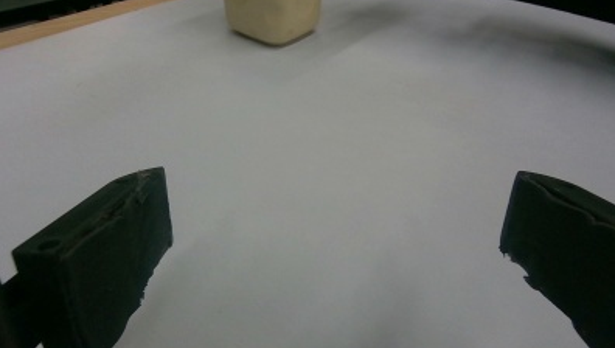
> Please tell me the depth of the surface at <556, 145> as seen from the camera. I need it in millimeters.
256 mm
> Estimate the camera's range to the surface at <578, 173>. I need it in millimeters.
236 mm
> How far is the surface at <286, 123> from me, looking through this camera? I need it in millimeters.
255 mm
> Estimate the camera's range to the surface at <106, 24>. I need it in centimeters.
36.5 cm
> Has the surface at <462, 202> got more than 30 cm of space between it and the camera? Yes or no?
no
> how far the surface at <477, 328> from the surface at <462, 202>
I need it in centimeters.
7.7 cm
